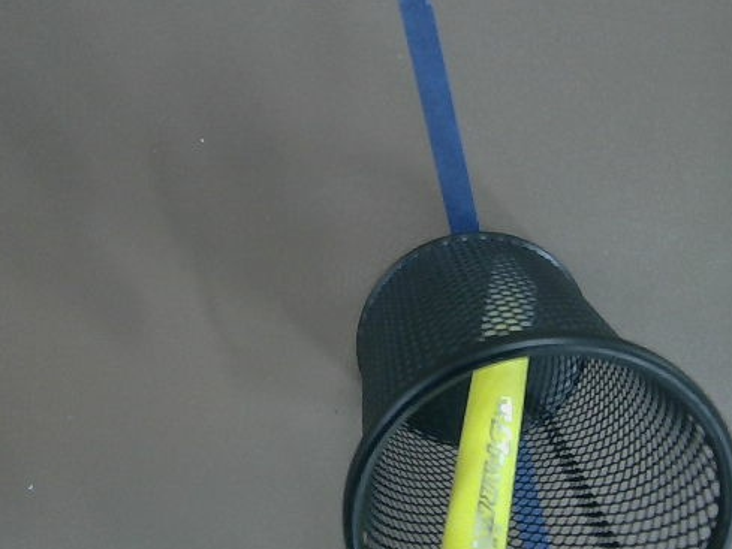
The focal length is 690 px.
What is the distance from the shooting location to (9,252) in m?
0.236

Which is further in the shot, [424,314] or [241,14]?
[241,14]

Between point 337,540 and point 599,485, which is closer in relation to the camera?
point 599,485

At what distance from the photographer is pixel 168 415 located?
25.7 cm

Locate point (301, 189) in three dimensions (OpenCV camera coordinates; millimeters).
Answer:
(-21, -28, 231)

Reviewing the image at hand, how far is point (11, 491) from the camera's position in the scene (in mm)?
266

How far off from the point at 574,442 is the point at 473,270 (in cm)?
7.6

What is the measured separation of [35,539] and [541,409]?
0.657 feet

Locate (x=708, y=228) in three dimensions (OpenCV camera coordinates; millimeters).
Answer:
(118, -16, 237)

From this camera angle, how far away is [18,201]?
23.1 cm

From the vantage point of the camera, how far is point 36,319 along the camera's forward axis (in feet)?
0.801

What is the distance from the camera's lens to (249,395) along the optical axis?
255mm

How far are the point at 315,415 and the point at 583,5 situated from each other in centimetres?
16.7

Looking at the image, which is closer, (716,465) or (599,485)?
(716,465)

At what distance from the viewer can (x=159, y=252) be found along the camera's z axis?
0.237 m

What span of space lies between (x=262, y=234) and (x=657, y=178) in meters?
0.134

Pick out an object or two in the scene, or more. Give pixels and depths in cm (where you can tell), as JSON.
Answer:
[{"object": "yellow pen", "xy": [479, 489], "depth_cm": 17.3}, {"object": "mid-table cup", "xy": [394, 340]}]

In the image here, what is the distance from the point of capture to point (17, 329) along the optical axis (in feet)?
0.805
